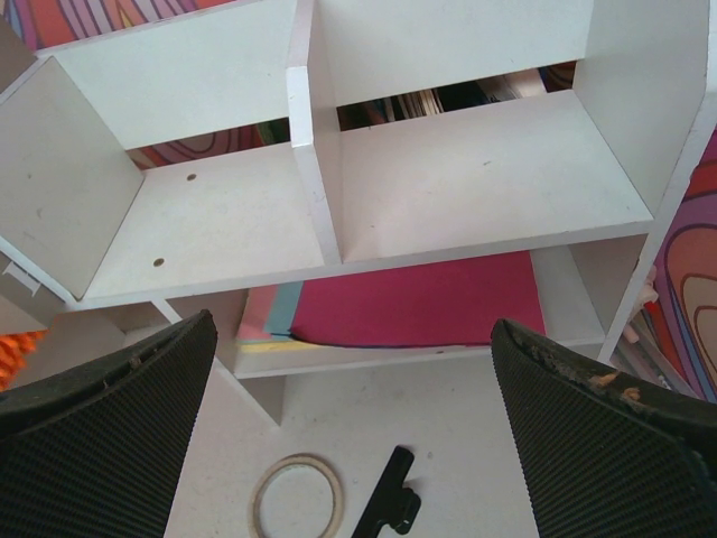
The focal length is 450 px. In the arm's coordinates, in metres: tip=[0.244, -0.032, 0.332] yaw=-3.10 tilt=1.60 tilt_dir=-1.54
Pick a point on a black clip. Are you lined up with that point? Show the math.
Black clip: at (394, 504)
Going straight down, the gripper lands at: (390, 421)
Error right in the picture: about -0.033 m
Error up in the picture: about 0.022 m (measured in the arm's xy plane; from this camera angle, the point appears below the landing spot)
Picture right, in the arm's axes = (cos(yaw), sin(yaw)) = (cos(-3.10), sin(-3.10)) = (-0.999, -0.042)
Picture up, in the arm's axes = (-sin(yaw), cos(yaw)) = (0.042, -0.999)
Move = error right * picture right + error up * picture up = -0.033 * (-0.999, -0.042) + 0.022 * (0.042, -0.999) = (0.034, -0.021) m
Target = tip + move = (0.244, -0.032) + (0.034, -0.021) = (0.278, -0.053) m
Length of the move = sqrt(0.034^2 + (-0.021)^2) = 0.040 m
Lined up (within 0.02 m)? 0.040 >= 0.02, so no
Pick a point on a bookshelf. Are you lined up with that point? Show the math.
Bookshelf: at (571, 176)
Going straight down, the gripper lands at: (390, 421)
Error right in the picture: about 0.124 m
Error up in the picture: about 0.149 m
Picture right, in the arm's axes = (cos(yaw), sin(yaw)) = (cos(-3.10), sin(-3.10)) = (-0.999, -0.042)
Picture up, in the arm's axes = (-sin(yaw), cos(yaw)) = (0.042, -0.999)
Move = error right * picture right + error up * picture up = 0.124 * (-0.999, -0.042) + 0.149 * (0.042, -0.999) = (-0.118, -0.154) m
Target = tip + move = (0.244, -0.032) + (-0.118, -0.154) = (0.126, -0.186) m
Length of the move = sqrt((-0.118)^2 + (-0.154)^2) = 0.194 m
Lined up (within 0.02 m)? 0.194 >= 0.02, so no
